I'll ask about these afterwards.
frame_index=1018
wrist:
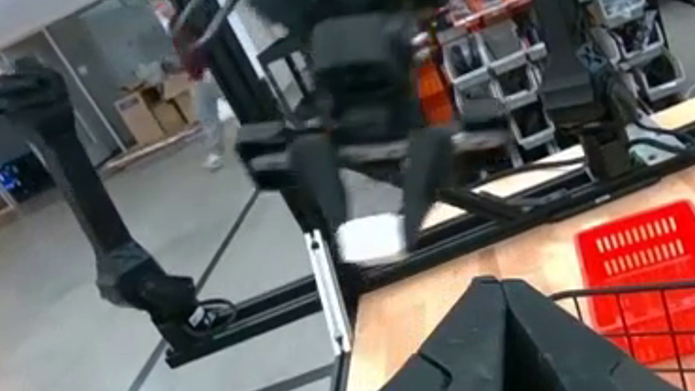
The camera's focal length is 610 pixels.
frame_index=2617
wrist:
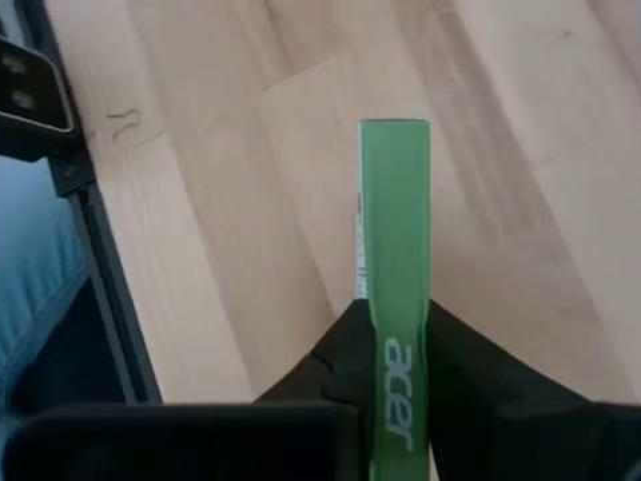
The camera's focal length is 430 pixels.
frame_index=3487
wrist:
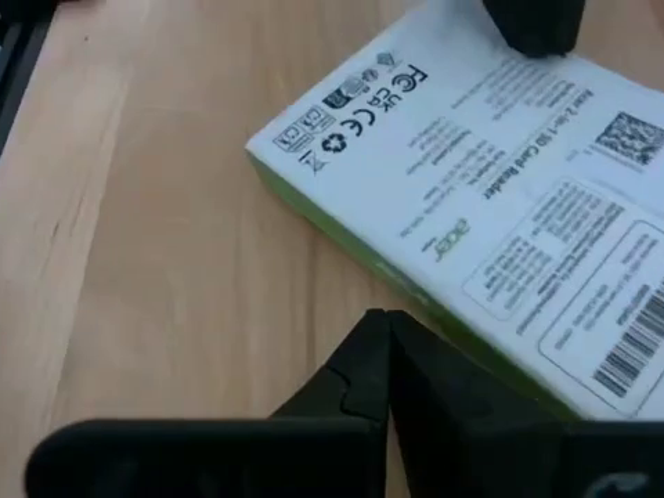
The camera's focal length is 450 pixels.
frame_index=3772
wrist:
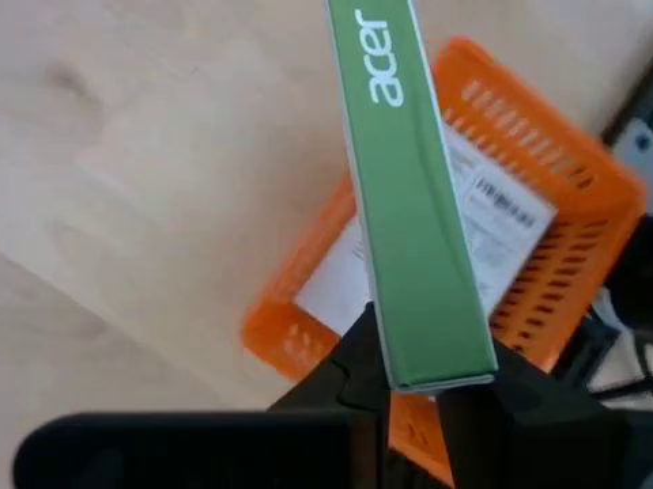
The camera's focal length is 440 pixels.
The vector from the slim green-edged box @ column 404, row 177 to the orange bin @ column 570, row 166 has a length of 6.7 inches.
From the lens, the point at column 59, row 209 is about 8.0 inches away.
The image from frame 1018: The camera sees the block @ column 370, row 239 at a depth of 14.2 inches.
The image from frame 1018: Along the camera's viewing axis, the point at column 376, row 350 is 26.0 inches out.
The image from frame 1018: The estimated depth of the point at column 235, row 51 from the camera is 26.9 inches.
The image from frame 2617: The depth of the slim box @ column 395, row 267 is 3.5 inches.
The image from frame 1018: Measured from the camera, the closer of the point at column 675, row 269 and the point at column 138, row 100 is the point at column 675, row 269.
